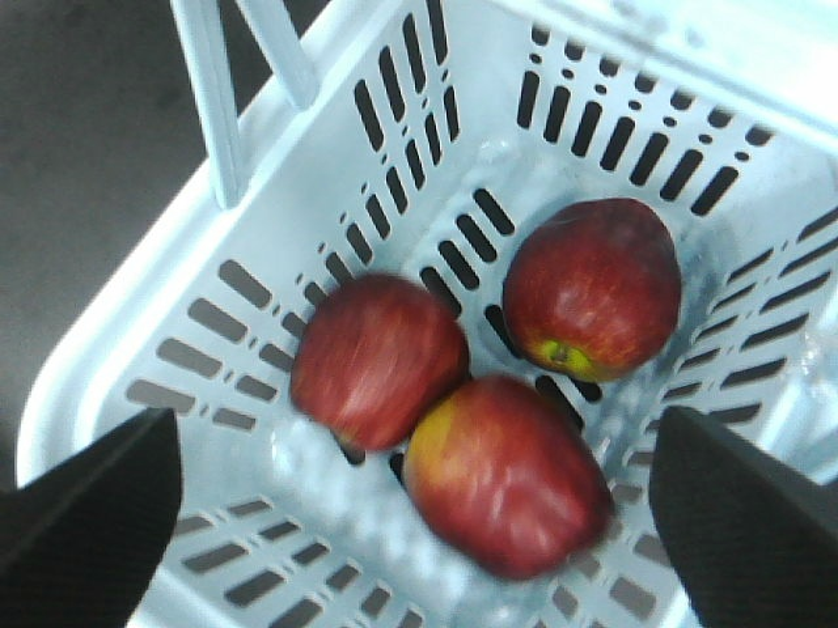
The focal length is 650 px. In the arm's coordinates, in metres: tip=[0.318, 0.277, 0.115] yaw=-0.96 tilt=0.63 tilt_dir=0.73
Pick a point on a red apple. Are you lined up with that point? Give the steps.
Red apple: at (382, 352)
Going straight down, the gripper lands at: (439, 459)
Error right in the image ≈ -0.024 m
Error up in the image ≈ 0.042 m
Image right, in the arm's axes = (cos(yaw), sin(yaw)) = (cos(-0.96), sin(-0.96)) = (0.574, -0.819)
Image up, in the arm's axes = (-sin(yaw), cos(yaw)) = (0.819, 0.574)
Move = error right × image right + error up × image up = -0.024 × (0.574, -0.819) + 0.042 × (0.819, 0.574) = (0.021, 0.044) m
Target = tip + move = (0.318, 0.277) + (0.021, 0.044) = (0.339, 0.321) m
Distance to move = √(0.021² + 0.044²) = 0.049 m
Lined up (within 0.02 m)? 0.049 ≥ 0.02, so no
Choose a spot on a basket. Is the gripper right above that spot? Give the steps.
Basket: at (461, 118)
Going straight down, the gripper lands at: (439, 459)
Error right in the image ≈ 0.009 m
Error up in the image ≈ 0.159 m
Image right, in the arm's axes = (cos(yaw), sin(yaw)) = (cos(-0.96), sin(-0.96)) = (0.574, -0.819)
Image up, in the arm's axes = (-sin(yaw), cos(yaw)) = (0.819, 0.574)
Move = error right × image right + error up × image up = 0.009 × (0.574, -0.819) + 0.159 × (0.819, 0.574) = (0.135, 0.084) m
Target = tip + move = (0.318, 0.277) + (0.135, 0.084) = (0.453, 0.361) m
Distance to move = √(0.135² + 0.084²) = 0.159 m
Lined up (within 0.02 m)? 0.159 ≥ 0.02, so no
